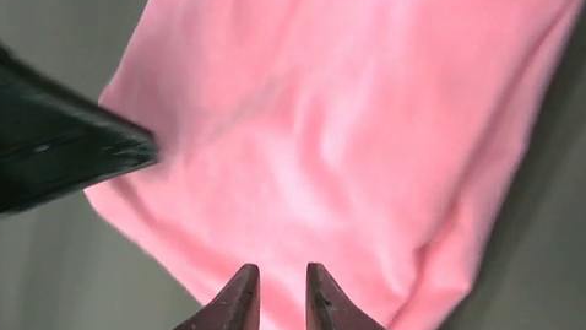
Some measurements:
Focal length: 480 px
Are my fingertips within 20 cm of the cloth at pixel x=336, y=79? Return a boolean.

True

